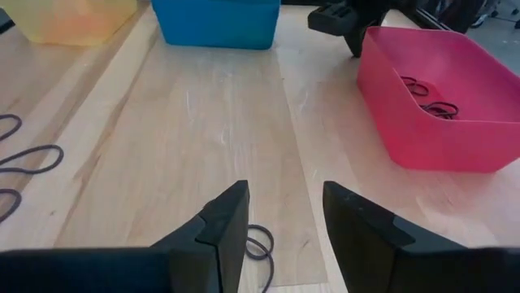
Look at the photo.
[request] How far left/right must the TCP travel to sit in line with the blue basket near column 230, row 24?
(A) 5.7 centimetres to the right
(B) 5.7 centimetres to the left
[reply] B
[request] How far away from the fingertips is the red basket near column 470, row 143?
(A) 14.5 centimetres
(B) 20.4 centimetres
[reply] B
[request] Is the yellow basket near column 78, row 23 on the left or right of the gripper as seen in the photo?
(A) left
(B) right
[reply] A
[request] fingertips to the blue basket near column 230, row 24, forward component along the gripper's axis only?
(A) 32.1 centimetres
(B) 58.0 centimetres
[reply] A
